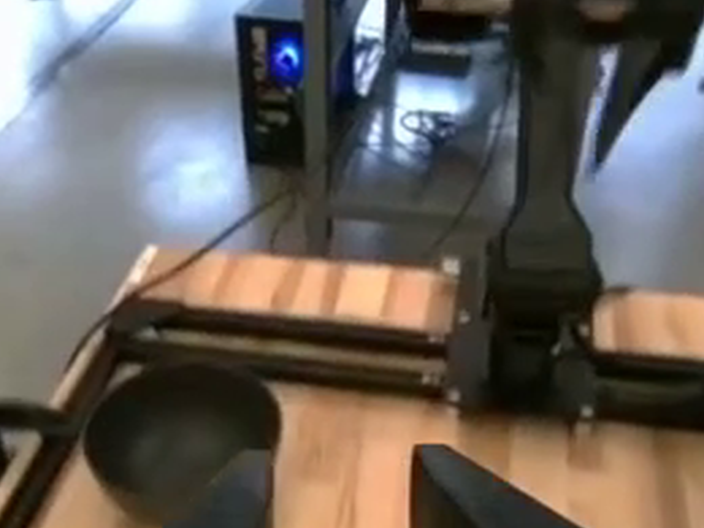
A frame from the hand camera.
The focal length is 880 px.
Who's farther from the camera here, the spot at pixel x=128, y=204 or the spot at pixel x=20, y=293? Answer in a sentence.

From the camera's viewpoint, the farther of the spot at pixel x=128, y=204 and the spot at pixel x=20, y=293 is the spot at pixel x=128, y=204.

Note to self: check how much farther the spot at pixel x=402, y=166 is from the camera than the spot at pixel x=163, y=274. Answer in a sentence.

The spot at pixel x=402, y=166 sits deeper in the scene than the spot at pixel x=163, y=274, by 1.82 meters.

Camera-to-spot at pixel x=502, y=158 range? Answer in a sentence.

The z-distance from the camera to the spot at pixel x=502, y=158 is 2.82 meters.

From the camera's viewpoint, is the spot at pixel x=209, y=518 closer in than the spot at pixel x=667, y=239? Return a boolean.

True

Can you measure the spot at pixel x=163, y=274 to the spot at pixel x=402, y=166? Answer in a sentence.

The 3D distance between the spot at pixel x=163, y=274 and the spot at pixel x=402, y=166 comes to 1.88 meters.

